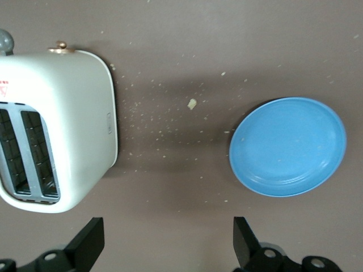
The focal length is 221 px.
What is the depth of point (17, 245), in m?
0.610
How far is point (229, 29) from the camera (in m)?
0.347
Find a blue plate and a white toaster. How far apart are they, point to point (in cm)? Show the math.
Blue plate: at (288, 146), depth ≈ 40.8 cm
White toaster: at (57, 130), depth ≈ 26.8 cm
Difference across the image ≈ 35.1 cm
Depth difference = 40.8 − 26.8 = 14.0 cm
Total distance = √(difference across the image² + depth difference²) = √(35.1² + 14.0²) = 37.8 cm
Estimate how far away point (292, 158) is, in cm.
41.6
